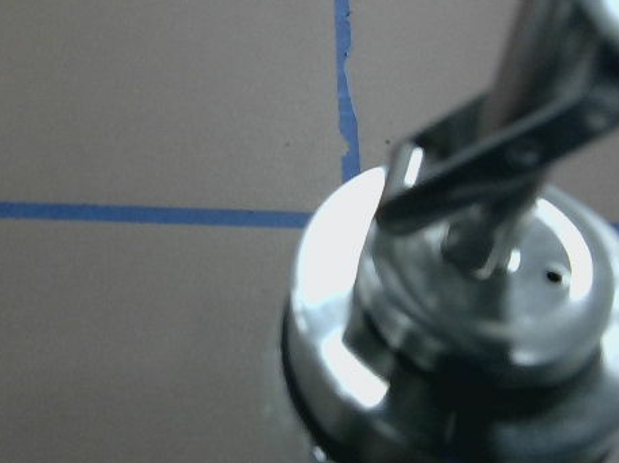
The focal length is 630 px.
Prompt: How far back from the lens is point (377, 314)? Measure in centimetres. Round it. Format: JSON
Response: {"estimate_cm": 12}

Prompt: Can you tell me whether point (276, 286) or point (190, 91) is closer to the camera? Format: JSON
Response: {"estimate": "point (276, 286)"}

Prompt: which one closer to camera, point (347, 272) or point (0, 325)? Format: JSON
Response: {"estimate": "point (347, 272)"}

